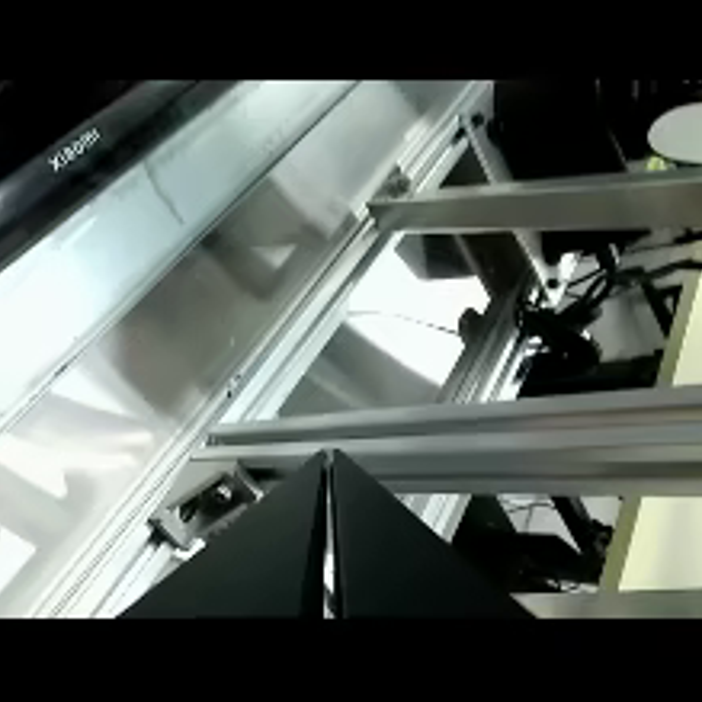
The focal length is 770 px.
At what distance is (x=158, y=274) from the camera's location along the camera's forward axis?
322 millimetres

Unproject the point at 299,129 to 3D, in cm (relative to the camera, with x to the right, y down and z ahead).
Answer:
(-2.7, -11.5, 40.2)

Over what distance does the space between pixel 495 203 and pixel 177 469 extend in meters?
0.186

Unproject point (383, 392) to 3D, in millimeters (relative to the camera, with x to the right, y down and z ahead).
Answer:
(18, 23, 426)

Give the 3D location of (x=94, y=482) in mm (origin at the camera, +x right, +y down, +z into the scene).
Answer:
(-97, 50, 287)

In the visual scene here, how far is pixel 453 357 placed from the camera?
48.7 cm

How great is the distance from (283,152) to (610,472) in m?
0.251

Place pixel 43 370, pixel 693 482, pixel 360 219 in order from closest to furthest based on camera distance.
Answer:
pixel 693 482
pixel 43 370
pixel 360 219

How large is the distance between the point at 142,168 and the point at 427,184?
0.194 metres

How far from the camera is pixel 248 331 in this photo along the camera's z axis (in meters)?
0.357

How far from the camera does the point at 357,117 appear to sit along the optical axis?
44.0cm

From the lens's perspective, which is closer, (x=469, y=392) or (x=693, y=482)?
(x=693, y=482)

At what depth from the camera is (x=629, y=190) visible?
316 millimetres

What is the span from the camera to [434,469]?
0.235 m

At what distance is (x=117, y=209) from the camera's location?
31.0cm

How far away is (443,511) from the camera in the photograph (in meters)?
0.453

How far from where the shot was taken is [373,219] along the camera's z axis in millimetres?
422

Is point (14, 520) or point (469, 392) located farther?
point (469, 392)

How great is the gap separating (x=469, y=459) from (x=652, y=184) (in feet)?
0.507

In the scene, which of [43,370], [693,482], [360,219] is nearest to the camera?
[693,482]

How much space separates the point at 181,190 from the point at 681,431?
0.757 feet

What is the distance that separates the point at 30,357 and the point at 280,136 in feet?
0.587

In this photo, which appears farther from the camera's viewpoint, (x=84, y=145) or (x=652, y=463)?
(x=84, y=145)
